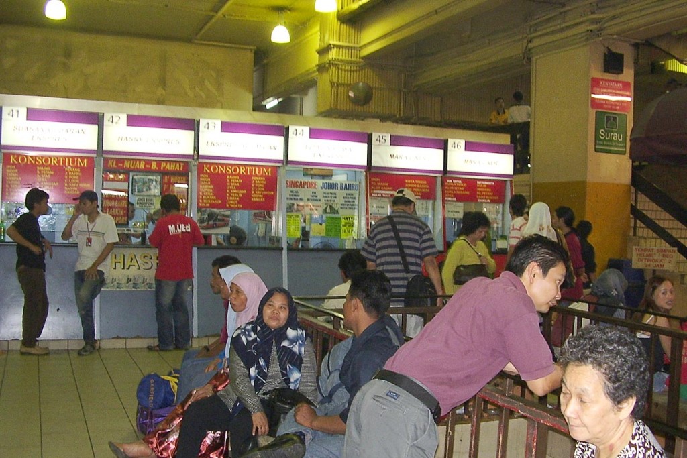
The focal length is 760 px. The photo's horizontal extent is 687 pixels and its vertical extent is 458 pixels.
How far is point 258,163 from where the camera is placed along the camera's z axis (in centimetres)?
888

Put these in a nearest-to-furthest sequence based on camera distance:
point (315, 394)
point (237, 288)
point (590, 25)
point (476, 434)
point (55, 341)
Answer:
point (476, 434) → point (315, 394) → point (237, 288) → point (55, 341) → point (590, 25)

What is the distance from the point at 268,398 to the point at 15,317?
5.09 m

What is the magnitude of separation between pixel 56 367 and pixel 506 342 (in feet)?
19.5

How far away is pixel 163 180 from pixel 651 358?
5943mm

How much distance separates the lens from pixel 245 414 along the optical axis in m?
4.01

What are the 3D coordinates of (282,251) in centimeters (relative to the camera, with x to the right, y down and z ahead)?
(-72, 26, 892)

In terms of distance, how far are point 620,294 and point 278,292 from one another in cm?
335

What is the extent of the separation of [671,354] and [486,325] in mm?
2281

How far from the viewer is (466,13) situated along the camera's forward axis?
11.0 metres

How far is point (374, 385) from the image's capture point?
2.57m

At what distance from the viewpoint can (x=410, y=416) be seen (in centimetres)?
245

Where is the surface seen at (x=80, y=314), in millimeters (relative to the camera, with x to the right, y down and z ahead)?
(-2769, 896, 7992)

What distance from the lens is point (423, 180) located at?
32.0 feet

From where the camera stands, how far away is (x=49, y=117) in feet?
26.4

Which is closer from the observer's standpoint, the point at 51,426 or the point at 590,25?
the point at 51,426

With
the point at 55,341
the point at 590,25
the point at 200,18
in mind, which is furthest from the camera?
the point at 200,18

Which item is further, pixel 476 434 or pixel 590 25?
pixel 590 25

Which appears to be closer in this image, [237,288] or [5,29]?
[237,288]

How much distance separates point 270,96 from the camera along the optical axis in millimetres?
17984

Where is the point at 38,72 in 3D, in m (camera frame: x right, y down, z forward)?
(-5.98, -3.08, 14.91)

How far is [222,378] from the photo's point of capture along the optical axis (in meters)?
4.44

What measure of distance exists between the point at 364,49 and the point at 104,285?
7.69m
